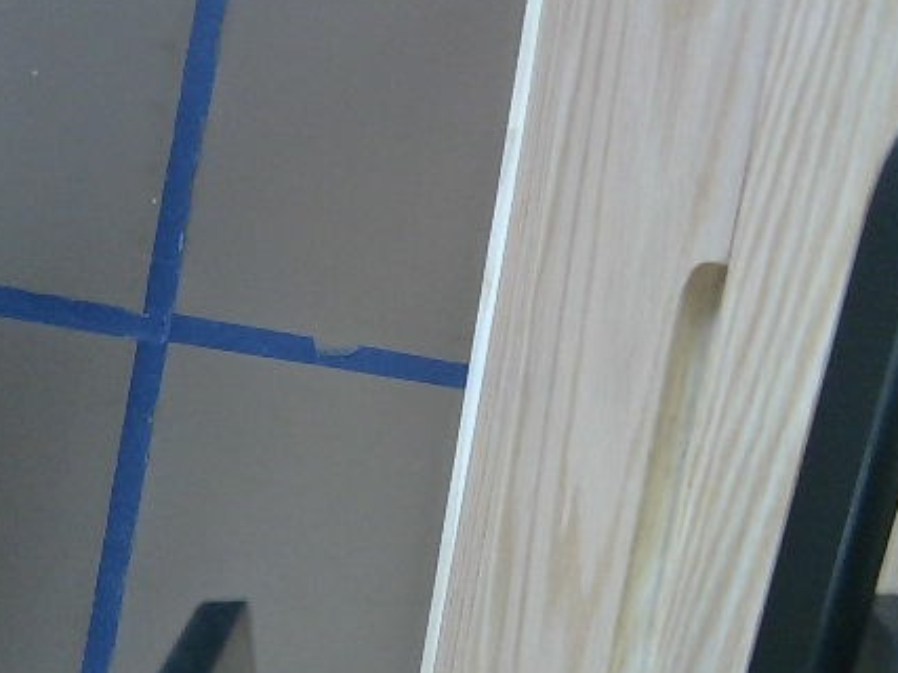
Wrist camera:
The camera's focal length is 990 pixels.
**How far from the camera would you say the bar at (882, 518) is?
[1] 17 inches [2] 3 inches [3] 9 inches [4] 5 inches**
4

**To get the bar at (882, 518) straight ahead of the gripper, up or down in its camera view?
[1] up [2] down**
1

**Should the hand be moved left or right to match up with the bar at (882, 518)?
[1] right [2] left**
1

